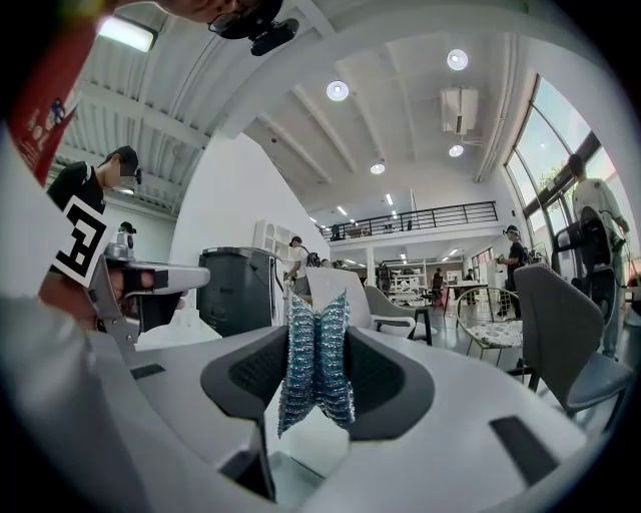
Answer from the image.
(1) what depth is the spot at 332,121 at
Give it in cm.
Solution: Looks like 395.8 centimetres.
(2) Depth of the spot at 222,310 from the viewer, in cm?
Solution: It's roughly 95.6 centimetres from the lens.
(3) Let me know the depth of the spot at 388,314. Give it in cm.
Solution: I'd say 92.9 centimetres.
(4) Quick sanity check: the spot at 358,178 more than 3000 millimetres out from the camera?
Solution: yes
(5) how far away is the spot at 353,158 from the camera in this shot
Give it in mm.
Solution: It's about 5456 millimetres away.
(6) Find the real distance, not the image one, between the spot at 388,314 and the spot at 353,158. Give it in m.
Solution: Best guess: 6.283 metres.
